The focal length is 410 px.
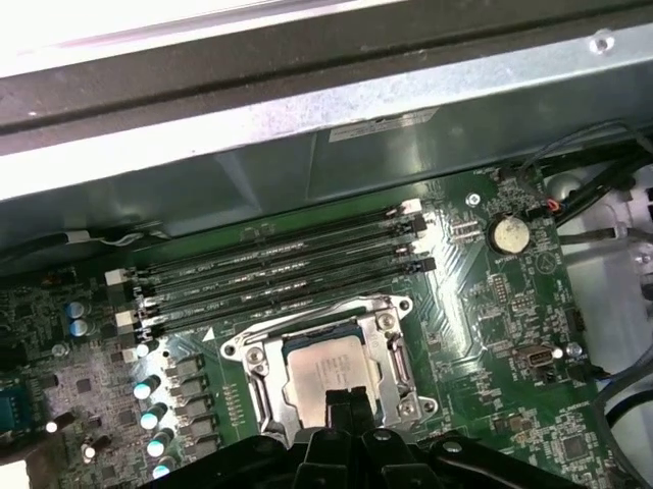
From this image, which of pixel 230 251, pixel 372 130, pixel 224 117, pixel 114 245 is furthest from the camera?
pixel 230 251

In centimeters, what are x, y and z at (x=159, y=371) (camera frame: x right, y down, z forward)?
(-8.4, 6.3, 20.5)

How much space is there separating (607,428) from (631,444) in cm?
4.0

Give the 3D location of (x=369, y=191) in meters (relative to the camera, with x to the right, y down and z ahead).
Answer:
(0.024, -0.030, 0.211)

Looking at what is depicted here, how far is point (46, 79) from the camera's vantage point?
62 mm

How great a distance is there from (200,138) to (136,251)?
0.162 metres

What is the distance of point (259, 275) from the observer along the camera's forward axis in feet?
0.691

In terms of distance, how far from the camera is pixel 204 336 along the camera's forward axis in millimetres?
208

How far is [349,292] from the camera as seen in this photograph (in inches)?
8.41

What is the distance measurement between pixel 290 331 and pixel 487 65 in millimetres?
165

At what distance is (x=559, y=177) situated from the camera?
0.244 meters

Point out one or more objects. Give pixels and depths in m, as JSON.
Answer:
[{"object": "silvery square cpu", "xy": [329, 365], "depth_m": 0.204}]

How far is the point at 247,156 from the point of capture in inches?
4.44

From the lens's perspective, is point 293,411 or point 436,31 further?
point 293,411

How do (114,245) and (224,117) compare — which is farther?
(114,245)

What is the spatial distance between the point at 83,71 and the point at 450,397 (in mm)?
216

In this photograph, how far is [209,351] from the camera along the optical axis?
208mm

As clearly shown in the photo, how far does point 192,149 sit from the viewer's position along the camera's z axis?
6.5 centimetres
